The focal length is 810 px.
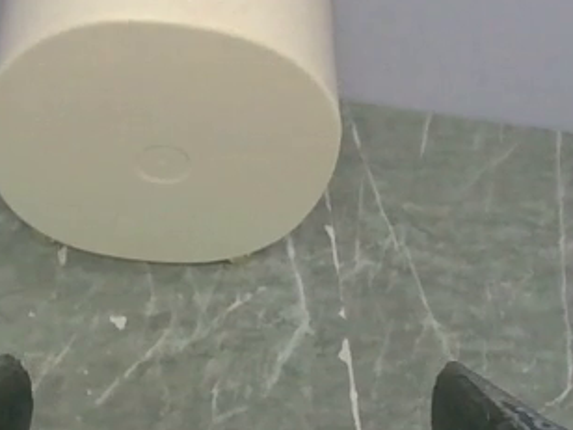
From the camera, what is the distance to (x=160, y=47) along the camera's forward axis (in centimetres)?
45.0

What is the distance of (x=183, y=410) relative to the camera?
1.863 ft

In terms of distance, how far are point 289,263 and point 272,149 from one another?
174 mm

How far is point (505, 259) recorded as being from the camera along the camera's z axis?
74.2 centimetres

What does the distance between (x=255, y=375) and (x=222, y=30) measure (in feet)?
0.885

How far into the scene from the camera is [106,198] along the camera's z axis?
55.4 centimetres

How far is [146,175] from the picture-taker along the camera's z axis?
21.08 inches

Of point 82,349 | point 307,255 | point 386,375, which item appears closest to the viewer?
point 82,349

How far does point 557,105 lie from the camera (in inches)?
33.32

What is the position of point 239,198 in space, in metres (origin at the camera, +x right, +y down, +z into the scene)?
(-0.034, -0.011, 0.560)

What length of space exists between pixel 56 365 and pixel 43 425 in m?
0.046

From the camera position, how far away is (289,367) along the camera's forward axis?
61.3 cm

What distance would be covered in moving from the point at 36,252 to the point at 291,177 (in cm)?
21.6

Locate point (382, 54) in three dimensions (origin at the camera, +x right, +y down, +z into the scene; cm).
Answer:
(8.9, -14.9, 77.4)

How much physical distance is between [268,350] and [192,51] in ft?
0.848

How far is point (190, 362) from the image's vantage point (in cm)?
59.3

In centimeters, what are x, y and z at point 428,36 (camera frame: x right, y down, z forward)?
(13.0, -16.3, 75.8)

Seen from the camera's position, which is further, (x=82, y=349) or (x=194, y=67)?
(x=82, y=349)

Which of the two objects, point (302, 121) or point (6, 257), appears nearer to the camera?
point (302, 121)

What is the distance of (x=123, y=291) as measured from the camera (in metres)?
0.614

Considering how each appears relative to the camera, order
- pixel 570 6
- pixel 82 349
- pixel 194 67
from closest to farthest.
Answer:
pixel 194 67 → pixel 82 349 → pixel 570 6

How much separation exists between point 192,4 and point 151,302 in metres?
0.253
